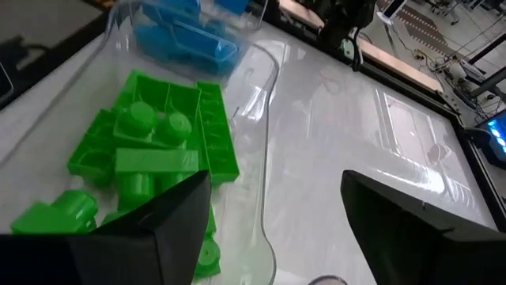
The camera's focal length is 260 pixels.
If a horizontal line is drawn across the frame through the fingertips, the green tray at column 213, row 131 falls above it.
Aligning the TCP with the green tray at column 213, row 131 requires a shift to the left.
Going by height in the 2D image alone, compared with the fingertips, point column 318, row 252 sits lower.
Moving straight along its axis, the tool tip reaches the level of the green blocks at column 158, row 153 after 4 inches.
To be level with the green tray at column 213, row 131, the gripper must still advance 6 inches.
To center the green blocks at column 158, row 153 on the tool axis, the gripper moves 3 inches left and 1 inch down.
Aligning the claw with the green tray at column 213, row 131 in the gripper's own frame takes 2 inches left and 1 inch down.
